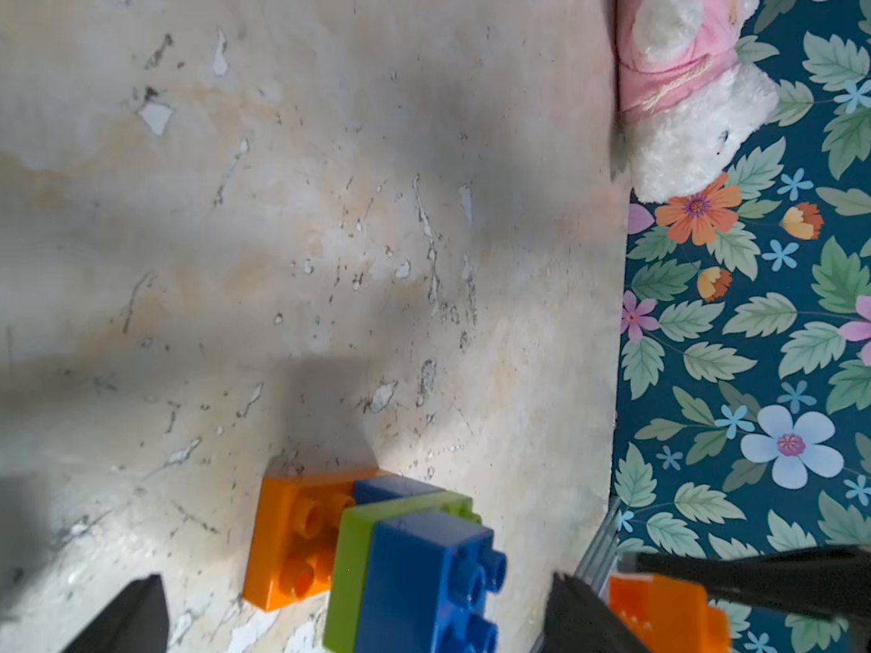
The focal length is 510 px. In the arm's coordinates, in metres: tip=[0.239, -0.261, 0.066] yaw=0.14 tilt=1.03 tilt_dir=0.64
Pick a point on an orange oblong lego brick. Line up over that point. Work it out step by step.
Orange oblong lego brick: pixel (300, 508)
Going straight down, the gripper lands at: (183, 527)
Error right in the picture ≈ 0.029 m
Error up in the picture ≈ -0.003 m
Picture right, in the arm's axes = (cos(yaw), sin(yaw)) = (cos(0.14), sin(0.14)) = (0.990, 0.140)
Picture up, in the arm's axes = (-sin(yaw), cos(yaw)) = (-0.140, 0.990)
Move = error right * picture right + error up * picture up = 0.029 * (0.990, 0.140) + (-0.003) * (-0.140, 0.990) = (0.029, 0.001) m
Target = tip + move = (0.239, -0.261) + (0.029, 0.001) = (0.268, -0.260) m
Length of the move = sqrt(0.029^2 + 0.001^2) = 0.029 m
Lined up already (within 0.02 m)? 0.029 >= 0.02, so no
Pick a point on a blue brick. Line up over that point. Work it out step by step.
Blue brick: pixel (438, 566)
Going straight down, the gripper lands at: (183, 527)
Error right in the picture ≈ 0.025 m
Error up in the picture ≈ -0.003 m
Picture right, in the arm's axes = (cos(yaw), sin(yaw)) = (cos(0.14), sin(0.14)) = (0.990, 0.140)
Picture up, in the arm's axes = (-sin(yaw), cos(yaw)) = (-0.140, 0.990)
Move = error right * picture right + error up * picture up = 0.025 * (0.990, 0.140) + (-0.003) * (-0.140, 0.990) = (0.025, 0.001) m
Target = tip + move = (0.239, -0.261) + (0.025, 0.001) = (0.264, -0.260) m
Length of the move = sqrt(0.025^2 + 0.001^2) = 0.025 m
Lined up already (within 0.02 m)? 0.025 >= 0.02, so no
